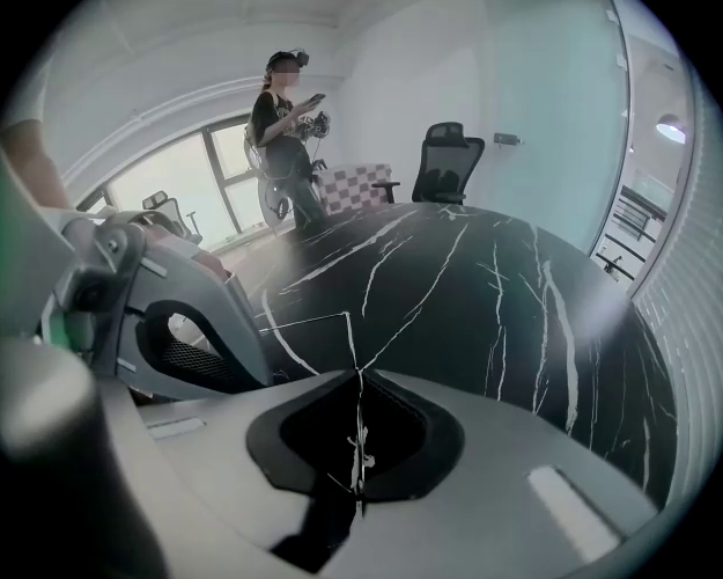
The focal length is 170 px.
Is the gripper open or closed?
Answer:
The gripper appears to be open.
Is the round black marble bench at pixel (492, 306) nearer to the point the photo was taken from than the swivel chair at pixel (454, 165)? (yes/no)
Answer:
yes
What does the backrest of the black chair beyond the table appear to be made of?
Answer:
Black mesh.
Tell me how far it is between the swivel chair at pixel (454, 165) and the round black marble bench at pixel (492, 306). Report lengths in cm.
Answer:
134.8 centimeters
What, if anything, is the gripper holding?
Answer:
Nothing visible.
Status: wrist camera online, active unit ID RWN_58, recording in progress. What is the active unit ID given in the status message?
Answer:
The active unit ID is RWN_58.
